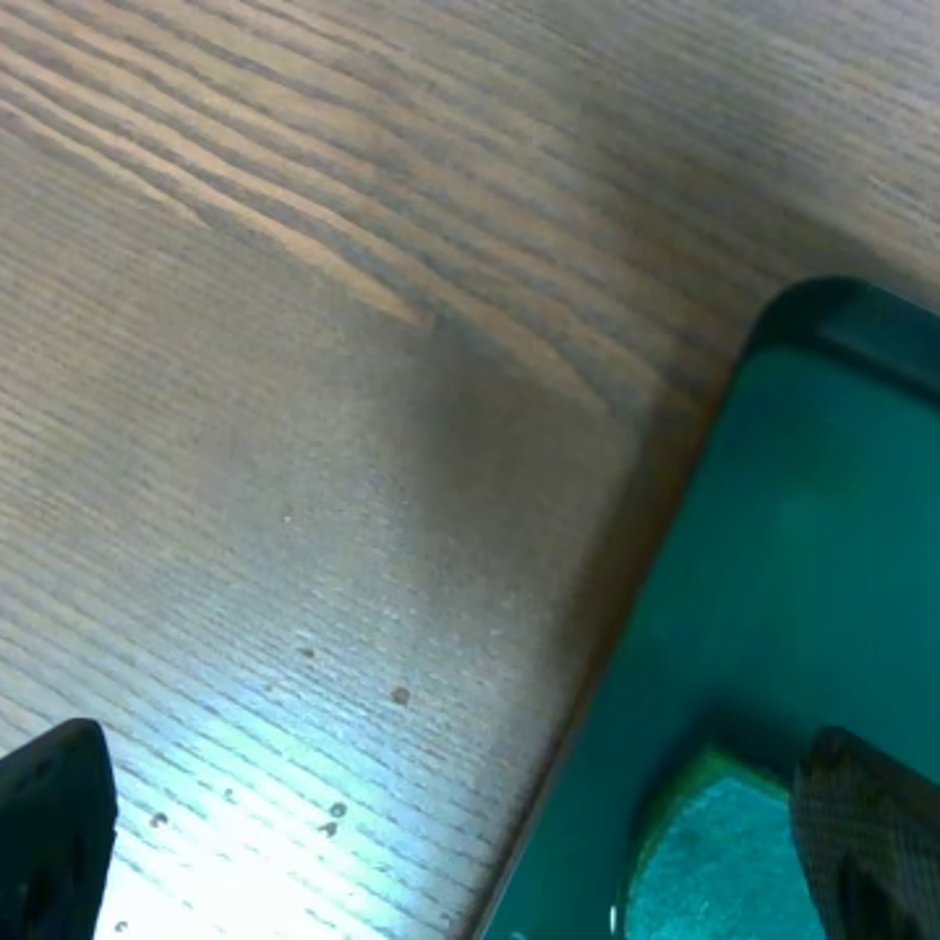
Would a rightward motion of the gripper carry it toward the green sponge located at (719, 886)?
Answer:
Yes.
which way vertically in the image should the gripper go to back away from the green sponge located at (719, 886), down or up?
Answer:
Up.
